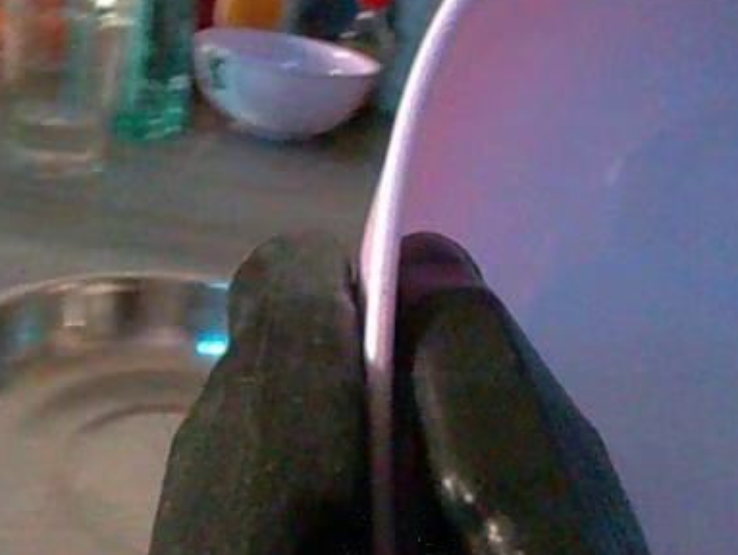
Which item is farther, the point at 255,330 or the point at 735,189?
the point at 735,189

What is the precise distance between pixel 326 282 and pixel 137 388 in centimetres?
20.5

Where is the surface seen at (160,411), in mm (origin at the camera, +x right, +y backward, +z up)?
(-70, -258, -45)

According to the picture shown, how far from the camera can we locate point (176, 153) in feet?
1.679

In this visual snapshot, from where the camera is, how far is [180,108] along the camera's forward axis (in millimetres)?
539

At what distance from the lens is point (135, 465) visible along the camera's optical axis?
0.771 feet

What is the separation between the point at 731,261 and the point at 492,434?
0.101 m

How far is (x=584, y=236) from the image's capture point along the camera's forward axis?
140 millimetres

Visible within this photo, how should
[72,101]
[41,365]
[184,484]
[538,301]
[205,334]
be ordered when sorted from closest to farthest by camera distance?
1. [184,484]
2. [538,301]
3. [41,365]
4. [205,334]
5. [72,101]

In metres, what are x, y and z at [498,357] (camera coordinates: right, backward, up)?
(0.011, -0.070, -0.007)

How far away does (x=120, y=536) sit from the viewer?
208 millimetres

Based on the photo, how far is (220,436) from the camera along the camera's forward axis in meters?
0.062

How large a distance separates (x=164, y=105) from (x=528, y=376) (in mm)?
494

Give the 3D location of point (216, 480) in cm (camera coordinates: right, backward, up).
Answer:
(-1.2, -5.9, -1.5)

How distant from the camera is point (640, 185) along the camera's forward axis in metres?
0.141

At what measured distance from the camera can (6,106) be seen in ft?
1.361

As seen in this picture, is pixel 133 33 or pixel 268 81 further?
pixel 268 81

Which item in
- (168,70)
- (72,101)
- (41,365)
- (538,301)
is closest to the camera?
(538,301)

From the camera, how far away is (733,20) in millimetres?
127

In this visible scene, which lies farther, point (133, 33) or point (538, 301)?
point (133, 33)

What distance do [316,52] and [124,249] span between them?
1.076ft

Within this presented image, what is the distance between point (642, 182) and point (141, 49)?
1.352 feet
